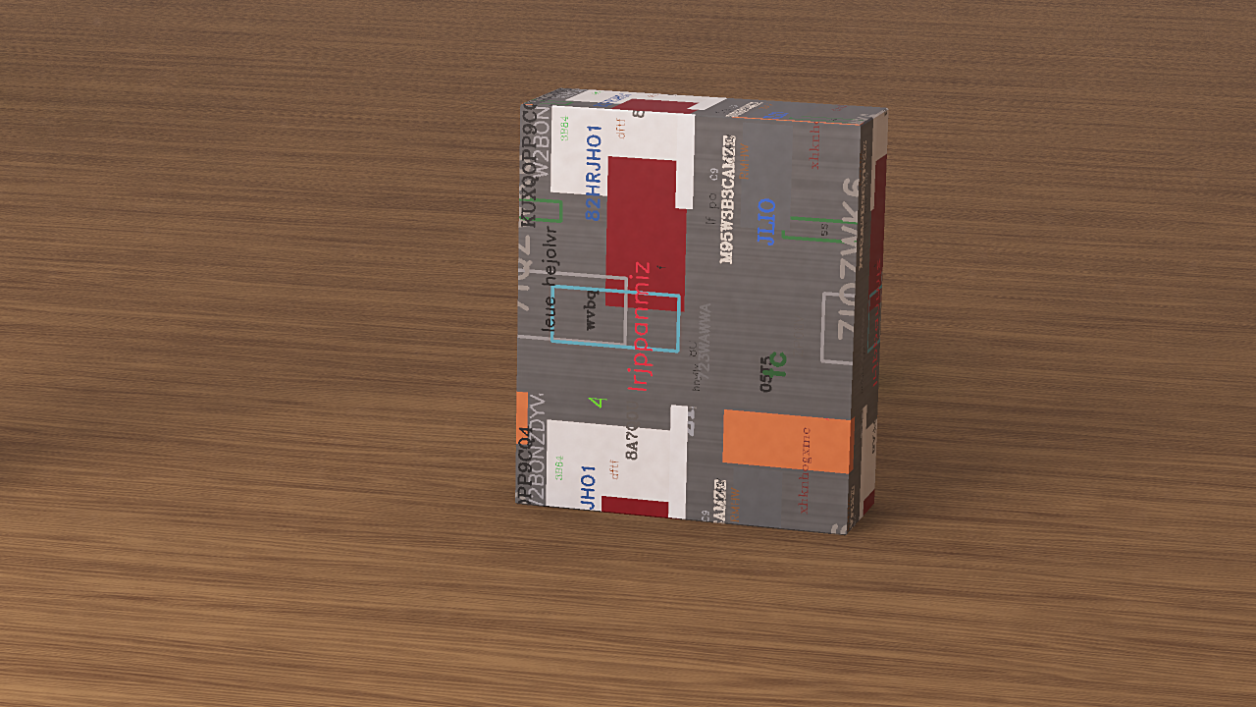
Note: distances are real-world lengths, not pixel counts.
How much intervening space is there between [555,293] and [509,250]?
675mm

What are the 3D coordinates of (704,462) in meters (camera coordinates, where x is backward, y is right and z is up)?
(-1.593, 0.036, -0.051)

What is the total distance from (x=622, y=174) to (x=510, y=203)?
879 mm

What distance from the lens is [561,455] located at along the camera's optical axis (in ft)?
5.29

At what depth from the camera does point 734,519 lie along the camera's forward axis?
159.5 cm

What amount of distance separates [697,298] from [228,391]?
0.37 m

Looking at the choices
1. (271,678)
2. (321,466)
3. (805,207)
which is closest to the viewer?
(271,678)

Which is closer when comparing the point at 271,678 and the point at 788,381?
the point at 271,678

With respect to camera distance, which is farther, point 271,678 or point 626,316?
point 626,316

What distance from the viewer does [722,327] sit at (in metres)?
1.58

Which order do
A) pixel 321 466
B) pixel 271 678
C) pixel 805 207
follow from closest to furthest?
1. pixel 271 678
2. pixel 805 207
3. pixel 321 466

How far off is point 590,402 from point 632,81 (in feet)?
5.00

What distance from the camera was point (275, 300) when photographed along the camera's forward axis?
2091 mm

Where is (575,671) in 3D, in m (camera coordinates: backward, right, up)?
(-1.371, -0.021, -0.129)

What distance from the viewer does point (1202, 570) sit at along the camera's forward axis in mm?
1536

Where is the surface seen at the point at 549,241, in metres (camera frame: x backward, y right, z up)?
(-1.593, -0.037, 0.053)

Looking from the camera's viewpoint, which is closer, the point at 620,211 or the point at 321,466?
the point at 620,211

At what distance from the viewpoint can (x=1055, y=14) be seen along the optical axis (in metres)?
3.71

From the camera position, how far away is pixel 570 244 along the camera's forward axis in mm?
1591

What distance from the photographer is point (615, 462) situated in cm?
160.6

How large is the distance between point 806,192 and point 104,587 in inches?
14.41

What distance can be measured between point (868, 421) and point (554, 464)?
152 millimetres

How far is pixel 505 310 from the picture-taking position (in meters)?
2.08
